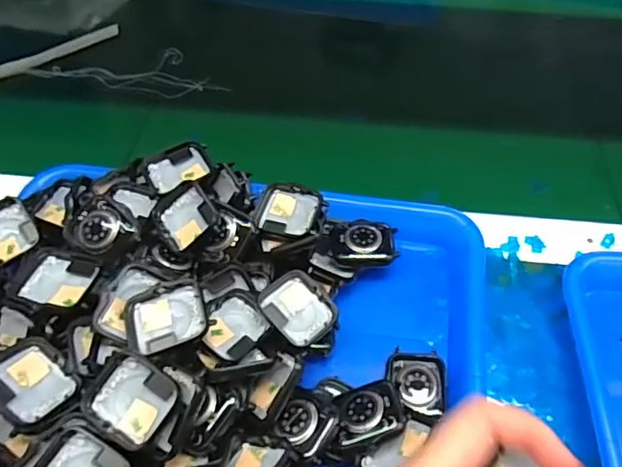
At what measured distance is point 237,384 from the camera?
299mm

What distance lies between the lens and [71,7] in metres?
0.793

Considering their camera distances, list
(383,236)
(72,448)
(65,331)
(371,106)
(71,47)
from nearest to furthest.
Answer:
(72,448) → (65,331) → (383,236) → (71,47) → (371,106)

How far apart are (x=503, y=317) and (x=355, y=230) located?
117 millimetres

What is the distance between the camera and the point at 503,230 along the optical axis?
1.285ft

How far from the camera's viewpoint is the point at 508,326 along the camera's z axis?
35.0 centimetres

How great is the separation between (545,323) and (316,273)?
160 millimetres

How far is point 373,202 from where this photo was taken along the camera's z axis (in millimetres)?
376

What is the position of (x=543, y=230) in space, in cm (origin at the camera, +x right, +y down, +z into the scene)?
(18.1, -0.2, 39.3)

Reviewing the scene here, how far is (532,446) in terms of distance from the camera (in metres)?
0.209

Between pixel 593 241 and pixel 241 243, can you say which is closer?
pixel 241 243

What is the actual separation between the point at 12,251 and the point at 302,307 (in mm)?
197

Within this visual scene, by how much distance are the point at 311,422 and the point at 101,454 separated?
10.5 centimetres

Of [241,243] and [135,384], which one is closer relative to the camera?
[135,384]

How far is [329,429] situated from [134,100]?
45.9 centimetres

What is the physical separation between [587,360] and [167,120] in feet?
1.666

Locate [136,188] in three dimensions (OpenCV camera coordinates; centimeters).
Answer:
(-11.8, -3.2, 37.9)

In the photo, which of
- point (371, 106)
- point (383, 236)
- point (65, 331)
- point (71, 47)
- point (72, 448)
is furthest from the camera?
point (371, 106)

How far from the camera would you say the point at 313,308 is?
33.2cm

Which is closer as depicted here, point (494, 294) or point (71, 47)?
point (494, 294)

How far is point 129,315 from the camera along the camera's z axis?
31.3 centimetres

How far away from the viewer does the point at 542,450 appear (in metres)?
0.208

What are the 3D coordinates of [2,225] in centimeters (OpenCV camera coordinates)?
(-20.2, -0.6, 37.7)
